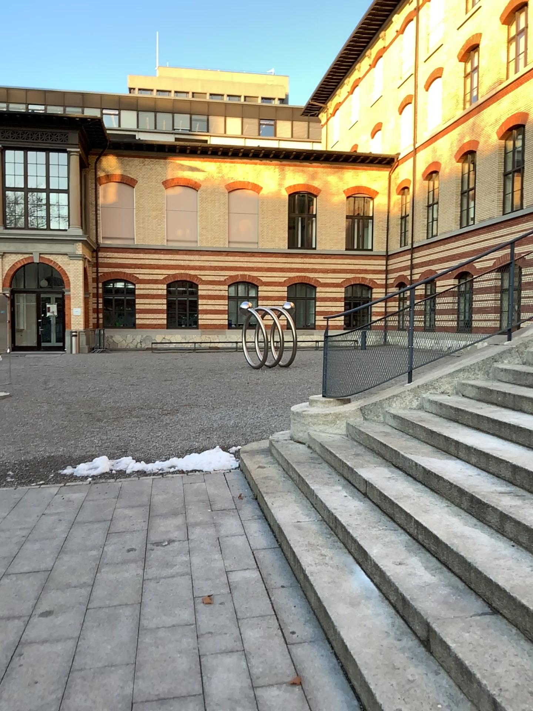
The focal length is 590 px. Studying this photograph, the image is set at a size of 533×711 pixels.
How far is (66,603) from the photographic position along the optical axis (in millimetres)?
3357

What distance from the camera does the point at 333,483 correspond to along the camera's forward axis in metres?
4.58

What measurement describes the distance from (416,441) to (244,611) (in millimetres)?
2173

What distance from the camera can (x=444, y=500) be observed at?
3654 millimetres

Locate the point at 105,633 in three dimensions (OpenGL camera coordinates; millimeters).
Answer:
(-829, -1479, -3053)

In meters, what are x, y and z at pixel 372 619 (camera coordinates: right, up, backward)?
(0.51, -1.30, -2.83)

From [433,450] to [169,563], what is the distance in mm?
2105

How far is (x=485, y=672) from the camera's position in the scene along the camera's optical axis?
2.19 m

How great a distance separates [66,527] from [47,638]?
138 cm

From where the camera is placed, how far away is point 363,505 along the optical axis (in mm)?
3998

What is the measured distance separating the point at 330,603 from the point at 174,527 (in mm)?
1663

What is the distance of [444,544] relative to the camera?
313 centimetres

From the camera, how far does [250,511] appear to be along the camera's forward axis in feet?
15.4

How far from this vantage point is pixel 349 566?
11.3 ft

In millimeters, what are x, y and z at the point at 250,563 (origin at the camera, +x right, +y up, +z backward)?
(-100, -1392, -3799)

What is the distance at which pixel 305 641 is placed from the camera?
114 inches
